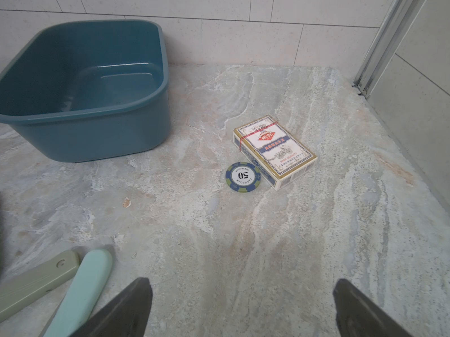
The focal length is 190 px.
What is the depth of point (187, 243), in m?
0.171
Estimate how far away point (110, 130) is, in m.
0.186
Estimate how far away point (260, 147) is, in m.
0.219
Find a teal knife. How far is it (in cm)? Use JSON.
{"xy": [80, 291], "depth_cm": 14.3}
